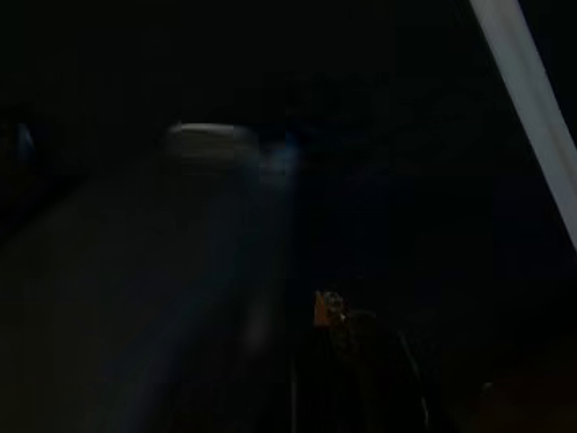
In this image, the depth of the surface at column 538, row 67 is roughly 64 cm.
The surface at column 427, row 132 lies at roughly 65 cm from the camera.
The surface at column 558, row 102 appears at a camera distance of 65 cm.
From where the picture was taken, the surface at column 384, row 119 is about 65 cm away.
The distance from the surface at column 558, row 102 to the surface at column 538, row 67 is 4 cm.
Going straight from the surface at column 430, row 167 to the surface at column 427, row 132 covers 4 cm.
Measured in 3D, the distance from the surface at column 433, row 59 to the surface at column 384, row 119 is 7 cm.
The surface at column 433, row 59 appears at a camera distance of 64 cm.
